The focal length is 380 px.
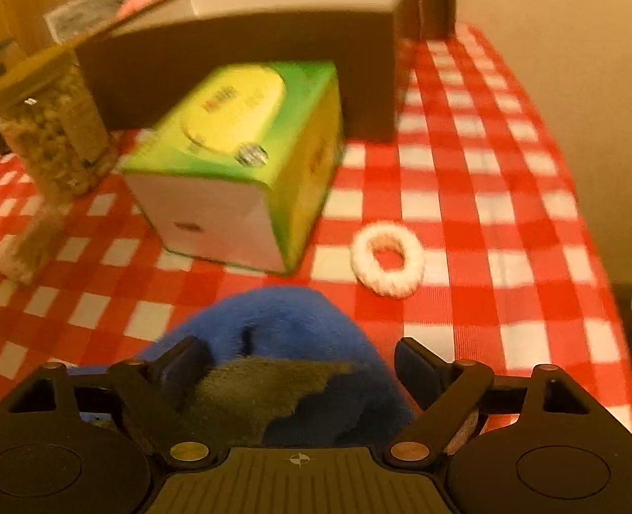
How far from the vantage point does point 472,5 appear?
0.502 meters

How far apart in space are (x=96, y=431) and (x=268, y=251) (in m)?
0.158

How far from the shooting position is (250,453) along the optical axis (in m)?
0.062

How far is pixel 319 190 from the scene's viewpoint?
0.250 meters

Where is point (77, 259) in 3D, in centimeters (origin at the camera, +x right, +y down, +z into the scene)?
(-19.2, 0.2, 26.0)

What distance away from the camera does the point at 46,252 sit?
261 millimetres

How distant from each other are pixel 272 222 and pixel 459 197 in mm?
147

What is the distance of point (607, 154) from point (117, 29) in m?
0.955

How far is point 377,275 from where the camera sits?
20.9cm

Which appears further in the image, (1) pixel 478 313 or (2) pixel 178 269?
(2) pixel 178 269

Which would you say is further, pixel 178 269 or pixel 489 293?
pixel 178 269

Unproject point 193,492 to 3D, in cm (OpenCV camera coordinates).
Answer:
(-1.9, 3.8, 5.0)

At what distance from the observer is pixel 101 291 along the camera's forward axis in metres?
0.236

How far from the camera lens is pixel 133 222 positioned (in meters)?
0.280

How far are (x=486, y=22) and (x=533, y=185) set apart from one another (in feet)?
1.515

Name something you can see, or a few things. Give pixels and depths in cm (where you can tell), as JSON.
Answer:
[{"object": "white fluffy ring", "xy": [387, 259]}, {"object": "brown open box", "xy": [267, 39], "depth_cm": 25.5}, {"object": "green tissue box", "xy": [239, 167], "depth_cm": 17.3}, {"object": "checked counter", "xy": [476, 167], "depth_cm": 27.8}]

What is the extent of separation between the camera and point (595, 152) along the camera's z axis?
0.649m

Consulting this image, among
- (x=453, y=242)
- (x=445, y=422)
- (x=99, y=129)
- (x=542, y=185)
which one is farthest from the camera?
(x=99, y=129)
